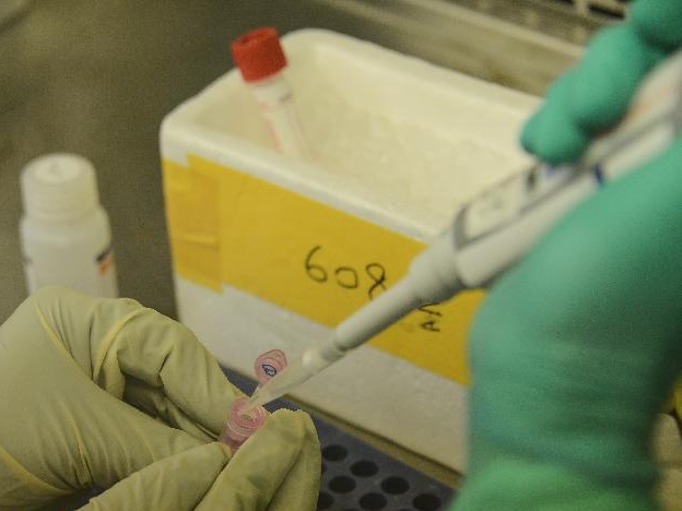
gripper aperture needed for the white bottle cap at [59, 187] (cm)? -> 2.8 cm
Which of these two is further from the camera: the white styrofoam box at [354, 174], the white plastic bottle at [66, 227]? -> the white styrofoam box
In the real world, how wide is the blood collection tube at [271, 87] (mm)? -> 15 mm
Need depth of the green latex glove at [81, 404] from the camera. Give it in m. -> 0.572 m
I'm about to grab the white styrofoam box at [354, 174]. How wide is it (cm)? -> 15.2 cm
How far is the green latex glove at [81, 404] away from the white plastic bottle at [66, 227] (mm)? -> 99 mm
